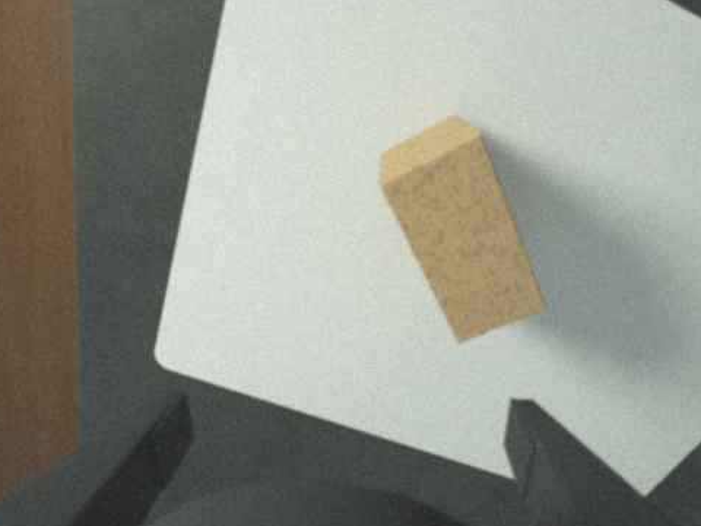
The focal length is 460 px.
From the hand's current position, the box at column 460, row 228 is to the right.
The gripper's remaining advance to be level with the box is 7.4 centimetres.
With the gripper as reference, the spot at column 598, row 92 sits to the right.
Along where the gripper points, the separation between its tips and the spot at column 546, row 287 is 15.0 centimetres.
